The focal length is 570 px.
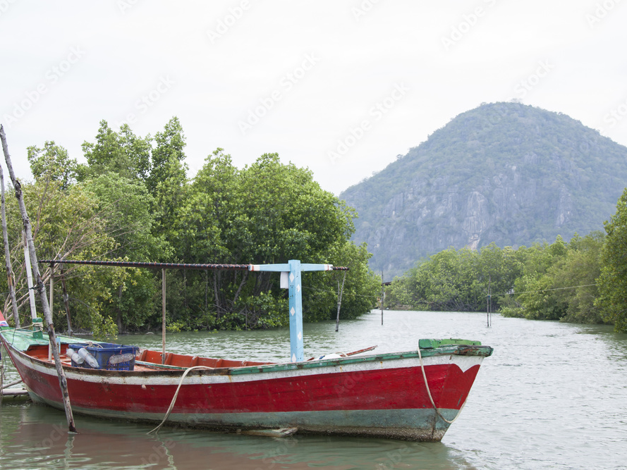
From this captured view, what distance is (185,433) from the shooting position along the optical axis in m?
11.5

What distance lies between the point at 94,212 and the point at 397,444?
24.4m

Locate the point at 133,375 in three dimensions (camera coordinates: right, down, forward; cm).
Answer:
(-362, 284, 1159)

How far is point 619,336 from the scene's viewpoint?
36.5 meters

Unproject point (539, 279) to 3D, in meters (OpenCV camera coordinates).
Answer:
(31.23, 6.15, 79.05)

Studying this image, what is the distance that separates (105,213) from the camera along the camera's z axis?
28.8 m

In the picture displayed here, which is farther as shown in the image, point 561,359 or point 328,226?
point 328,226

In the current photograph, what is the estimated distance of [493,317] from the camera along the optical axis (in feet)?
247

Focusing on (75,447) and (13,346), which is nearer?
(75,447)

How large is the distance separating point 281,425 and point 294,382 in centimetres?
104

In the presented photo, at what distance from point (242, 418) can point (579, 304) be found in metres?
50.2

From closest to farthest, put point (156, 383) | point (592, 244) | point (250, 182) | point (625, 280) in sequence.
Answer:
point (156, 383)
point (625, 280)
point (250, 182)
point (592, 244)

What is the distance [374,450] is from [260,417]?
89.5 inches

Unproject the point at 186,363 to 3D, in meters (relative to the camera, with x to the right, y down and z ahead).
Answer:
(-3.19, 3.23, 14.46)

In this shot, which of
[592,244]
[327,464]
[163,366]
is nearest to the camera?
[327,464]

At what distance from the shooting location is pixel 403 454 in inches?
393

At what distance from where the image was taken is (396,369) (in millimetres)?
9985

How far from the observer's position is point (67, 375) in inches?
495

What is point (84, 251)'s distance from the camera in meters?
25.5

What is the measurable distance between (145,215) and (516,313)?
180ft

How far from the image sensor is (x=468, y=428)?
489 inches

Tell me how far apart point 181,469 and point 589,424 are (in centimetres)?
903

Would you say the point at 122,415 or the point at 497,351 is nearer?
the point at 122,415
